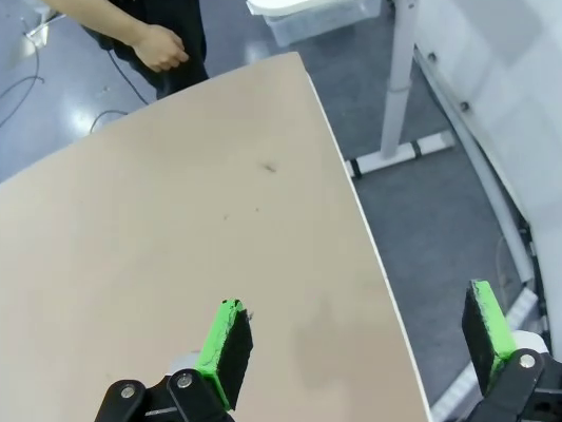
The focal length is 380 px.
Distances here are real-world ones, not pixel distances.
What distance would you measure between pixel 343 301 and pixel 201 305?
141mm

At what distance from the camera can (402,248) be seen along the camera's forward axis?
110.5cm

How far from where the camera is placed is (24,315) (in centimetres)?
35.9

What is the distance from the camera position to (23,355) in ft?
1.132

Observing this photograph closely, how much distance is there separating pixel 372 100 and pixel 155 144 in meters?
1.245

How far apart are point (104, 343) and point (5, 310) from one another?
5.65 inches

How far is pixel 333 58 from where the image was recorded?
1.561m

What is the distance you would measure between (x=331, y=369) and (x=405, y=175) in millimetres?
938

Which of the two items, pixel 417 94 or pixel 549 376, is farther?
pixel 417 94

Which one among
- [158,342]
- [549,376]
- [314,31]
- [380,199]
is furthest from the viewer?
[314,31]

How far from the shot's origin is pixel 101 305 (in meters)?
0.367

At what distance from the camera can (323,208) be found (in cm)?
40.2

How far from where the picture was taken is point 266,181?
1.352ft

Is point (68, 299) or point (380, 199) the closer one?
point (68, 299)

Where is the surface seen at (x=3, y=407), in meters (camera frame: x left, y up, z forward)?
(0.329, -0.231, 0.322)

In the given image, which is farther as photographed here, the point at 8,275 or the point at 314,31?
the point at 314,31

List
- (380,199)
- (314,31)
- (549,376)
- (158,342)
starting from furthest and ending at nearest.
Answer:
(314,31)
(380,199)
(158,342)
(549,376)

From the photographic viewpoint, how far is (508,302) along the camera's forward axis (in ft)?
3.327

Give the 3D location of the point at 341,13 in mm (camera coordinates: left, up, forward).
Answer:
(-269, 895, 1559)

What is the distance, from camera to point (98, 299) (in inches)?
14.54

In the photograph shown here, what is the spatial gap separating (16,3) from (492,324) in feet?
9.483

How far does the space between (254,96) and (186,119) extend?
0.285 feet

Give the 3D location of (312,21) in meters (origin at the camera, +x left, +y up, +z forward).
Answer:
(-0.137, 0.840, 1.553)
